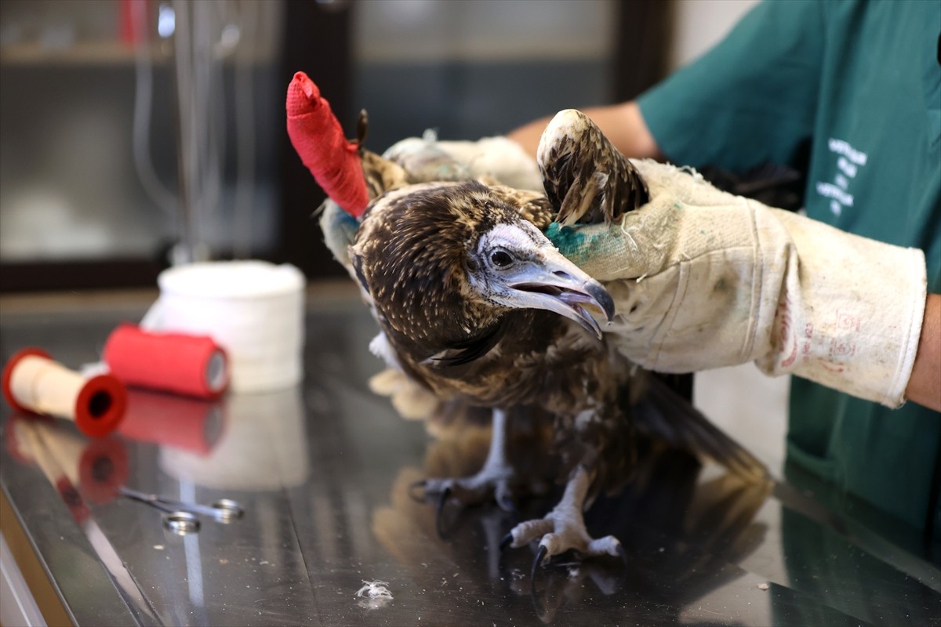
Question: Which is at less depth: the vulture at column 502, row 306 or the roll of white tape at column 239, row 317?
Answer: vulture

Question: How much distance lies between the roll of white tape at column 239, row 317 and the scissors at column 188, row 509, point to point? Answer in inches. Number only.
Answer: 12.4

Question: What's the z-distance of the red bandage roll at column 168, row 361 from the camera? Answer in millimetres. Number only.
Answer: 1335

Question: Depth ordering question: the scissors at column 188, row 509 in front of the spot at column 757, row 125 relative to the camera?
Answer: Yes.

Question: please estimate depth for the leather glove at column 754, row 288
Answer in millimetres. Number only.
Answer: 973

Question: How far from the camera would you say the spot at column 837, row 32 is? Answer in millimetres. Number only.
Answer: 1179

